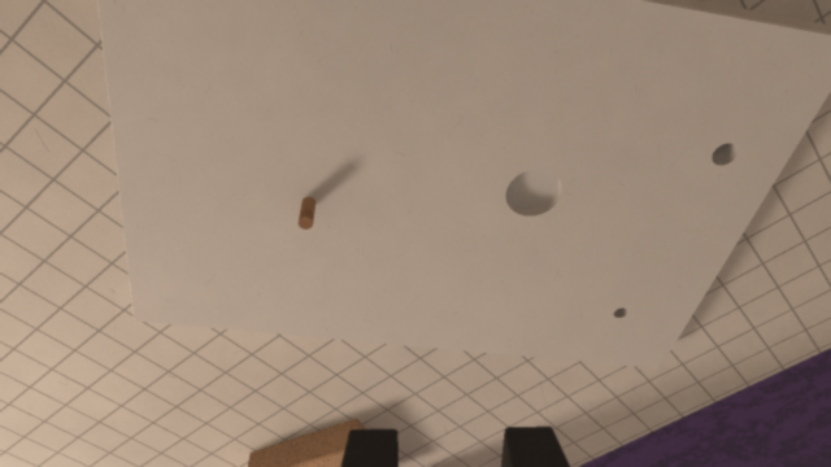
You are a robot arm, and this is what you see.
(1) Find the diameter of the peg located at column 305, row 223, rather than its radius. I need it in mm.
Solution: 5 millimeters
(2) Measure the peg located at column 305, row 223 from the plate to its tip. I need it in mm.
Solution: 12 millimeters
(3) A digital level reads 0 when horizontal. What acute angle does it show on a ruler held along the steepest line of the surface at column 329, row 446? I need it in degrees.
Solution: 89 deg
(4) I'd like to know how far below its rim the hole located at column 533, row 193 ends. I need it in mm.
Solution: 5 millimeters
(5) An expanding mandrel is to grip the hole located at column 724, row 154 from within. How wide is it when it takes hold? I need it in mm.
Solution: 8 millimeters
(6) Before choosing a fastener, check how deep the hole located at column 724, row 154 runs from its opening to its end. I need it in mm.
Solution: 7 millimeters
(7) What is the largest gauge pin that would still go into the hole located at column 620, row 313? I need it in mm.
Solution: 5 millimeters
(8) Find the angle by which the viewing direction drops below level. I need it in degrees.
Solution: 53 deg
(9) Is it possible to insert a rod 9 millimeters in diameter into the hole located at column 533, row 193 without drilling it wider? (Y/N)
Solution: Y
